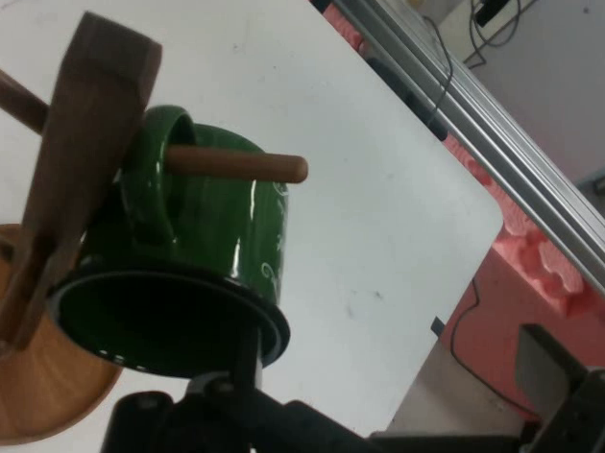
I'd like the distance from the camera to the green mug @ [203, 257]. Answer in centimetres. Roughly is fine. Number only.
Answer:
20
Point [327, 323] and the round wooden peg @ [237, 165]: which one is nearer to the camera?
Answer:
round wooden peg @ [237, 165]
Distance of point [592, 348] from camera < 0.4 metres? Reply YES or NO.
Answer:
NO.
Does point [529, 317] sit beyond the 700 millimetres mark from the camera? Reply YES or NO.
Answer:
YES.
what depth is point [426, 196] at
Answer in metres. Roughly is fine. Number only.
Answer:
0.65
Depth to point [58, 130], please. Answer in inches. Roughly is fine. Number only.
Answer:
7
